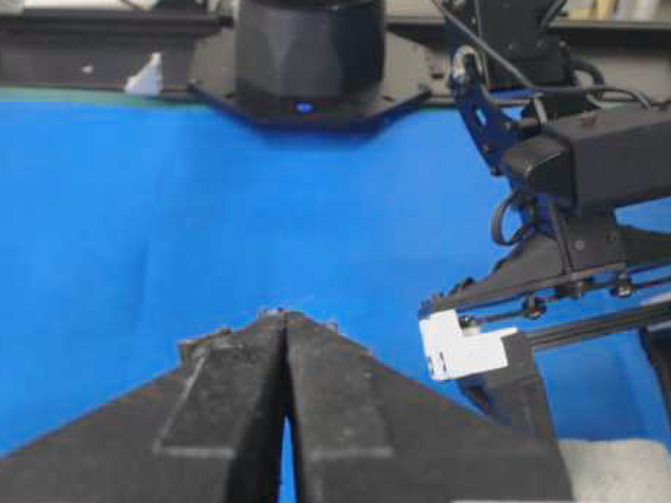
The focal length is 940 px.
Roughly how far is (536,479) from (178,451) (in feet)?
0.100

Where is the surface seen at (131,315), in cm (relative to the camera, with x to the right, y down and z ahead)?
(-12.4, 3.9, 56.8)

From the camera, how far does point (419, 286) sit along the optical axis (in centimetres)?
59.6

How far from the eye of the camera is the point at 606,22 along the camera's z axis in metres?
0.931

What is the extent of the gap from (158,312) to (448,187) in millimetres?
241

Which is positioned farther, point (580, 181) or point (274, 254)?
point (274, 254)

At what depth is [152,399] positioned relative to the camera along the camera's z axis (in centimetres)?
9.8

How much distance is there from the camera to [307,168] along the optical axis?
71.4 cm

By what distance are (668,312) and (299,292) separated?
0.244 meters

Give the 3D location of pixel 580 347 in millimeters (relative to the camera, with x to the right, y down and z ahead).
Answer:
(142, 56, 551)

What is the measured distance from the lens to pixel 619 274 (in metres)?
0.404

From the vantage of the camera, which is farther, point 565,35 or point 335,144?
point 565,35

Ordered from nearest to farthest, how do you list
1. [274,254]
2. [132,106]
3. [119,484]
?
[119,484] < [274,254] < [132,106]

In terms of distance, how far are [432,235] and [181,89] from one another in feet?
0.987

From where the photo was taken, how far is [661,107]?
0.383 m

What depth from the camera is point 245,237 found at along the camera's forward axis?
640 mm

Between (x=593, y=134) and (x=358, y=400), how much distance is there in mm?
293

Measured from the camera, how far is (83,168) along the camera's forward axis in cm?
71.0

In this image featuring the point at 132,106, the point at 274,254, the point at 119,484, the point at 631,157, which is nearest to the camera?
the point at 119,484

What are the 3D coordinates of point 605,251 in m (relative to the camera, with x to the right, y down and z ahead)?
(0.111, 0.000, 0.395)

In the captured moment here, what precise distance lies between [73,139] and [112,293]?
8.28 inches

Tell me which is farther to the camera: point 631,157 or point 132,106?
point 132,106

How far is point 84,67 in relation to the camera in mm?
869
